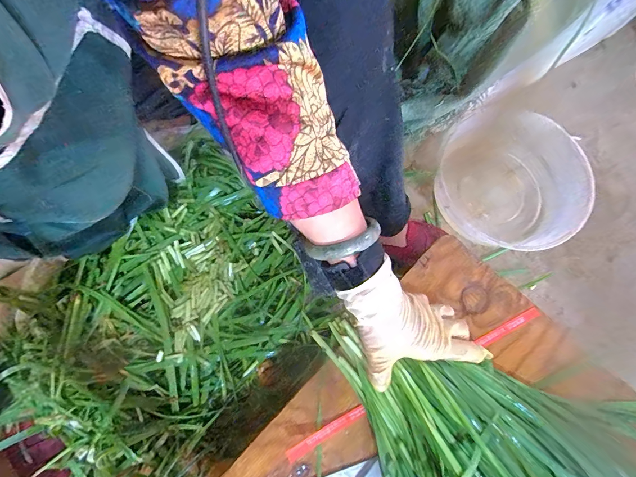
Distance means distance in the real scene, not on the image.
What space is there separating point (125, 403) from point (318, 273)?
0.345m

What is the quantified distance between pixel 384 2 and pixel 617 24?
523mm

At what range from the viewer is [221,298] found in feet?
1.563

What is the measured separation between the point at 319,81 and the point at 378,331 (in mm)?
224

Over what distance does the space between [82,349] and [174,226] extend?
0.202 metres

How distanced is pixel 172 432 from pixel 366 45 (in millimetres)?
698

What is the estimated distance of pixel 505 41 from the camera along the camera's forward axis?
386 millimetres

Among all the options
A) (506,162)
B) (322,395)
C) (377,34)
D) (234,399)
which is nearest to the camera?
(322,395)

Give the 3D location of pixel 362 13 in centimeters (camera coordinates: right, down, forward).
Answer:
(7.9, -39.4, 56.9)

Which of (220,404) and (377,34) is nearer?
(220,404)

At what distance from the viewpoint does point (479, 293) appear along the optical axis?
1.376 feet

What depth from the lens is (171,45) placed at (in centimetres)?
19.0

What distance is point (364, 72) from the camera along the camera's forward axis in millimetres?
609

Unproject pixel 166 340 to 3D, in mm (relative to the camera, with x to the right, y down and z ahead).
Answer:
(-212, 143, 454)

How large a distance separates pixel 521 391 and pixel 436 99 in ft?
1.330

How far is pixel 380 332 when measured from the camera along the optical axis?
31.0 centimetres

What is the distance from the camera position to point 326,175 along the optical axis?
0.250 metres

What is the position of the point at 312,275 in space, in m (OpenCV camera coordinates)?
(-0.005, 0.040, 0.344)

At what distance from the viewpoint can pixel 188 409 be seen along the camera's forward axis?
1.497 ft

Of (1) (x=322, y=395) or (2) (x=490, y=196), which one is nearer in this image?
(1) (x=322, y=395)

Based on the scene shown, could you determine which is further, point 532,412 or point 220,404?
point 220,404

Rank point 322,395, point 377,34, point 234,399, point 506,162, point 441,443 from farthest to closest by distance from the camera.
1. point 506,162
2. point 377,34
3. point 234,399
4. point 322,395
5. point 441,443

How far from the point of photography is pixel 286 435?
0.367 m
